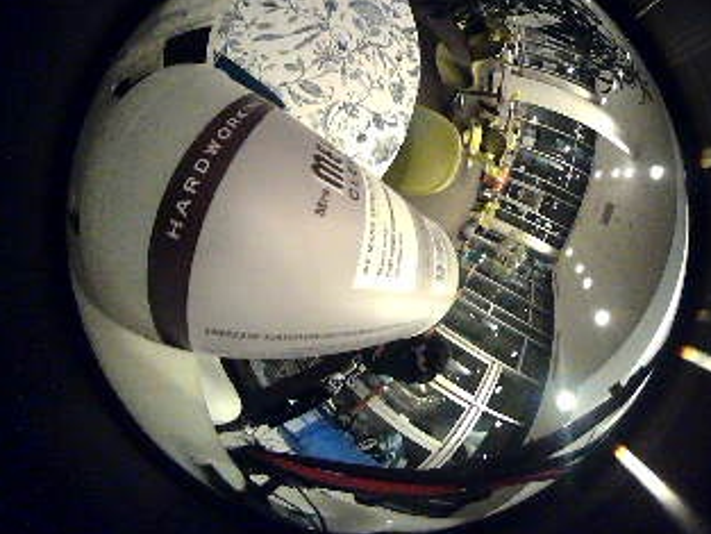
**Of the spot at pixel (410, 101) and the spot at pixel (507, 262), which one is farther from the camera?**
The farther one is the spot at pixel (507, 262).

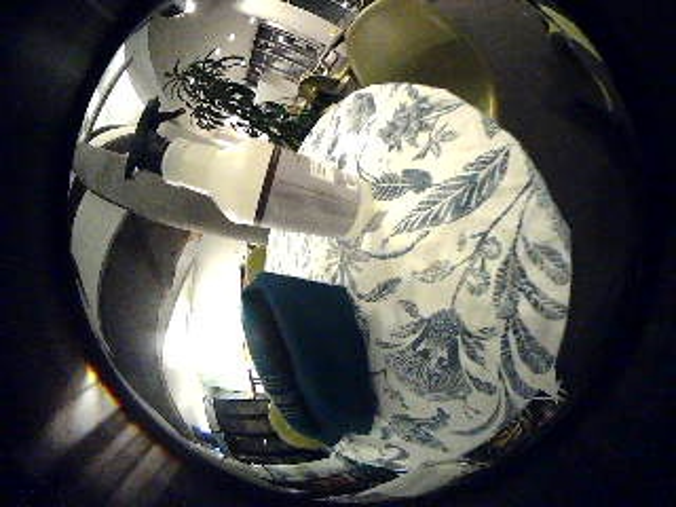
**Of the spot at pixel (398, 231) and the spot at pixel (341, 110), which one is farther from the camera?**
The farther one is the spot at pixel (341, 110).

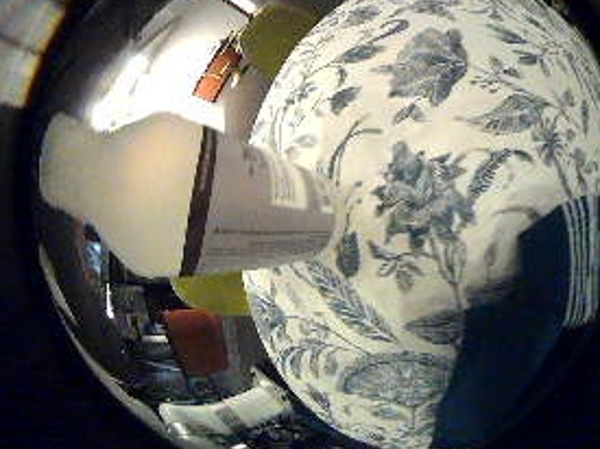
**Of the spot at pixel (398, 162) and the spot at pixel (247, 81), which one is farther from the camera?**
The farther one is the spot at pixel (247, 81).

